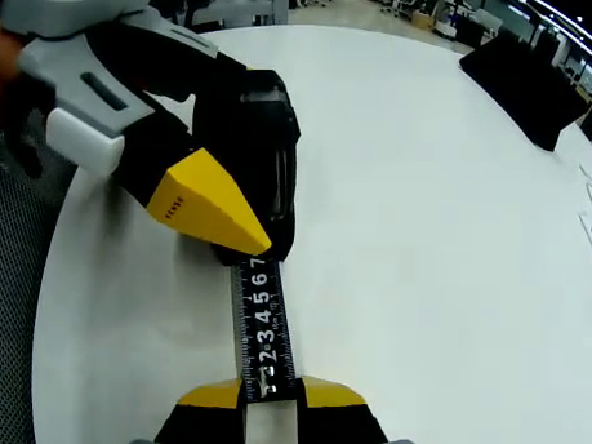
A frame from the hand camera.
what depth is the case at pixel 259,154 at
around 0.105 metres
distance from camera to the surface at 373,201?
around 0.181 metres
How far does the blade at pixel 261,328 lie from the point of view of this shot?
around 0.118 metres
